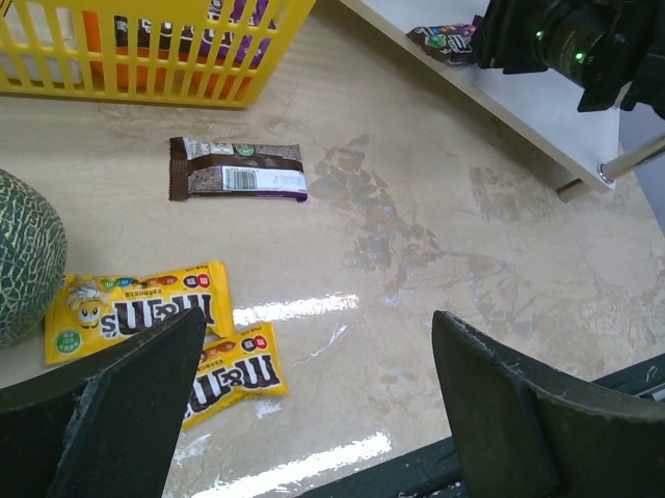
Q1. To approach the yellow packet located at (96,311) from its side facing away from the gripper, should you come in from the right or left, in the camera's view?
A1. left

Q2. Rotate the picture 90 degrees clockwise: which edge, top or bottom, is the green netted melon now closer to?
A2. top

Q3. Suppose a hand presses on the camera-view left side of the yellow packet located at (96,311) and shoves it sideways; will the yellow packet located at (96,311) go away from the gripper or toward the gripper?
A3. toward the gripper

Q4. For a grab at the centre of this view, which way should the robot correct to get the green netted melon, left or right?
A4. left

